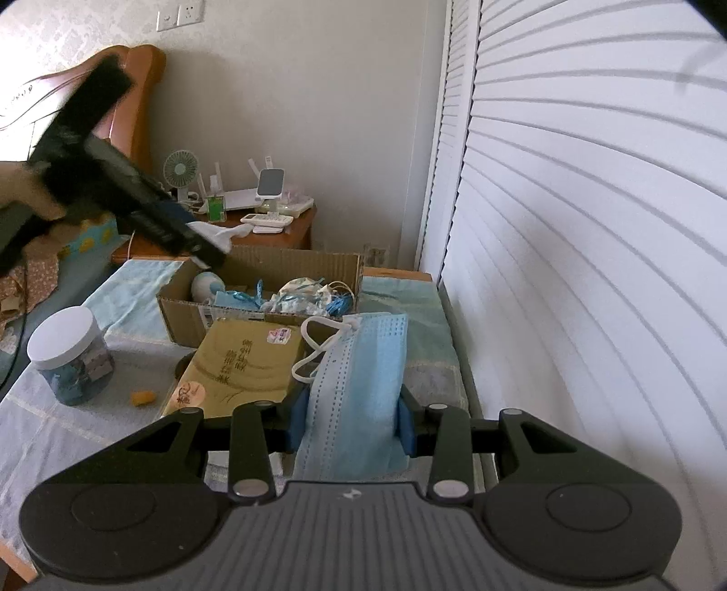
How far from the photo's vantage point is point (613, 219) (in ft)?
0.483

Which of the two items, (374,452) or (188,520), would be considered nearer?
(188,520)

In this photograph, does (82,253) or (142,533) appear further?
(82,253)

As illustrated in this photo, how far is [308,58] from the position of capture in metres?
0.764

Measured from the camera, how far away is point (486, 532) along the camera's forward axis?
0.140 feet

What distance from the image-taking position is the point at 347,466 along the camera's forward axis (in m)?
0.119

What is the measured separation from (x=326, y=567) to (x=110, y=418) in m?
0.351

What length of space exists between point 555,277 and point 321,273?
30.1 cm

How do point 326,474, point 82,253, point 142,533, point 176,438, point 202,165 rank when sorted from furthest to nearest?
point 202,165 → point 82,253 → point 326,474 → point 176,438 → point 142,533

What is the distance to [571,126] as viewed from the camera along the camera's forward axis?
179 millimetres

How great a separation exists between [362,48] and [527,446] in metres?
1.031

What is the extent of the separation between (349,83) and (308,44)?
0.179 meters

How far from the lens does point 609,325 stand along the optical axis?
0.150 m

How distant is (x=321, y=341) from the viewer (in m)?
0.340

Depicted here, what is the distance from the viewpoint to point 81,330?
273mm

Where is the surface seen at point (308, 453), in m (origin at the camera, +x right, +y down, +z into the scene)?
(-0.018, 0.053, 0.120)

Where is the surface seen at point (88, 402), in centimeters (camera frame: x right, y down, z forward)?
(-29.8, 10.0, 28.1)

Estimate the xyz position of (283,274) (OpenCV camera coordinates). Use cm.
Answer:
(-9.8, -5.1, 45.2)

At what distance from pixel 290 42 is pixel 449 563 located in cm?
108.9

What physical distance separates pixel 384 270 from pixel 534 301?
323 mm

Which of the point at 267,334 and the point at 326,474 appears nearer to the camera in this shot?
the point at 326,474

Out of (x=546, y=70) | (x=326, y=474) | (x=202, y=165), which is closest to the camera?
(x=326, y=474)

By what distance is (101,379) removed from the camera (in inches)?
12.07
